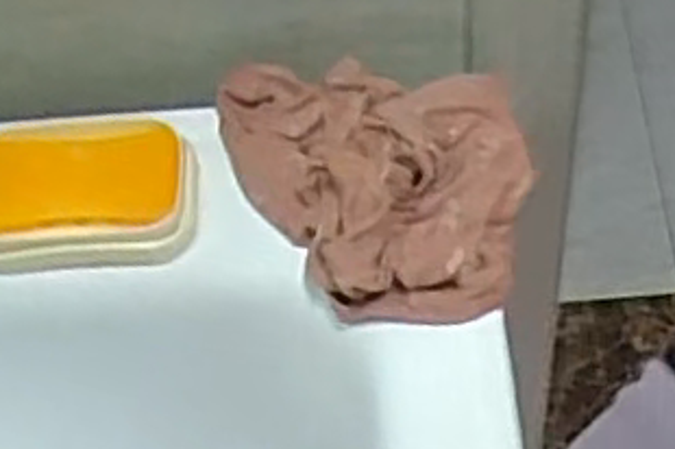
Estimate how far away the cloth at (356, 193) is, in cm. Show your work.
Endpoints: (231, 169), (533, 169)
Real size ≈ 15.4 cm
Size in pixels = 533 − 231 = 302 px
Focal length ≈ 1300 px
Distance = focal length × real size / size in pixels = 1300 × 15.4 / 302 = 66.3 cm
